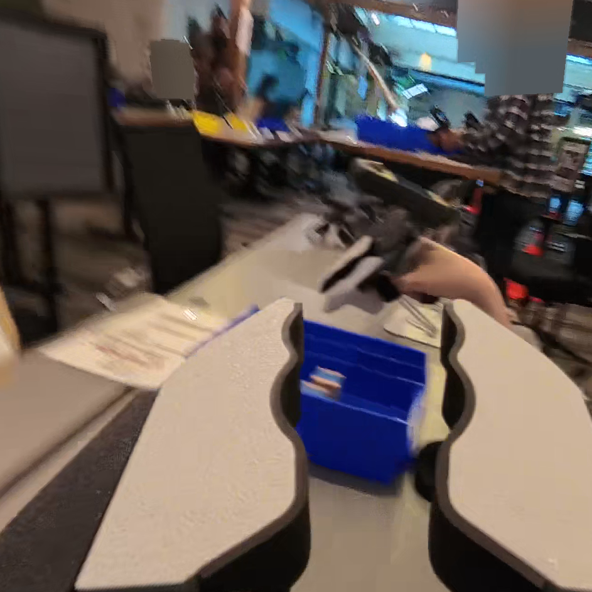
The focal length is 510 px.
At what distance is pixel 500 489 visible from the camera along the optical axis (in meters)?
0.069

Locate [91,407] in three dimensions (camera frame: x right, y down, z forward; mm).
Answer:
(-254, 147, 693)

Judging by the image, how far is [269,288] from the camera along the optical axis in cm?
131.5

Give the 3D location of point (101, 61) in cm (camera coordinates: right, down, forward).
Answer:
(-35.5, -44.0, 108.3)

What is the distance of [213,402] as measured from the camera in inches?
3.65

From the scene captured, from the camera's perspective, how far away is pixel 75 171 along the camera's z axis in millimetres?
1088

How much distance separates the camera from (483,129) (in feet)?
7.430

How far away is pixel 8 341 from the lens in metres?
0.516

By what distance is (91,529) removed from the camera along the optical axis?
0.071 metres

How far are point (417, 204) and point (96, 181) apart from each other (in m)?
0.796

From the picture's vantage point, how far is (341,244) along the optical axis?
5.880 feet

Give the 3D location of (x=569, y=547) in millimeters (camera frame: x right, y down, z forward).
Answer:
(37, 34, 60)

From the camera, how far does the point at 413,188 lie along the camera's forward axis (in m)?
0.547
